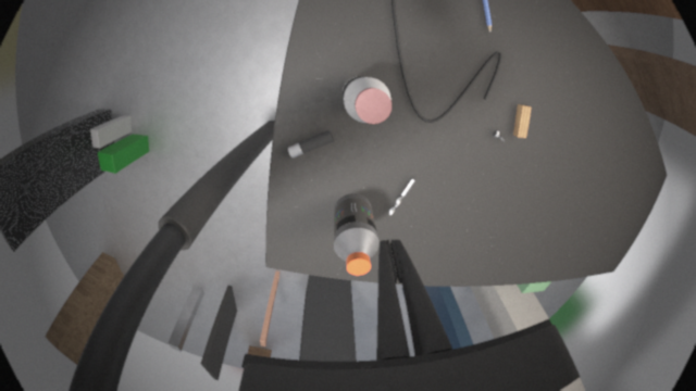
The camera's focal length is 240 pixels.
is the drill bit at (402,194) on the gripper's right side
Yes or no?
yes
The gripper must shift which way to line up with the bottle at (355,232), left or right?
left
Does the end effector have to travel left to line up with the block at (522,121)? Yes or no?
no
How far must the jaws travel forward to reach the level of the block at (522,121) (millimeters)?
235 millimeters
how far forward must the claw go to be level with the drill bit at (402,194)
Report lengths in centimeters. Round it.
23 centimeters
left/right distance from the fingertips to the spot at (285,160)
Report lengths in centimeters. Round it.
left: 12 centimeters
